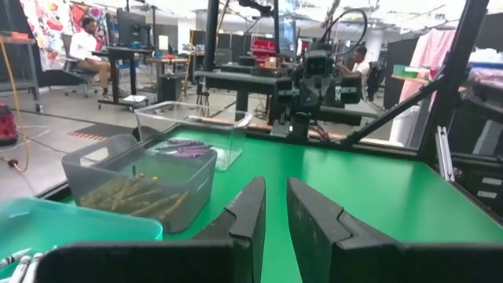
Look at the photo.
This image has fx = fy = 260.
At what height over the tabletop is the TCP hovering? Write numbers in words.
One hundred ninety-six millimetres.
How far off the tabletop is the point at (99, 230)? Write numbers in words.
Forty-eight millimetres.
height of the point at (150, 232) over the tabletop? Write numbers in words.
Sixty millimetres.
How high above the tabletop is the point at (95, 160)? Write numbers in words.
Fifty-seven millimetres.
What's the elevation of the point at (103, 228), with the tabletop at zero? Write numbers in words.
Fifty-one millimetres.
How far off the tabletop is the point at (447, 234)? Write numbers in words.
Zero millimetres.
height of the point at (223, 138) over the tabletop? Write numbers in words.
Sixty-seven millimetres.
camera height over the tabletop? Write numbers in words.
Two hundred fifty-one millimetres.
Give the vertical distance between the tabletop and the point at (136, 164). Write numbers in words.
Twenty-eight millimetres.
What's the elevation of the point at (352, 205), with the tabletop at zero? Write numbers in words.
Zero millimetres.
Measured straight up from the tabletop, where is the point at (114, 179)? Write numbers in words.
Seventy-seven millimetres.
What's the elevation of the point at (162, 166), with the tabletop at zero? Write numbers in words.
Thirty-five millimetres.
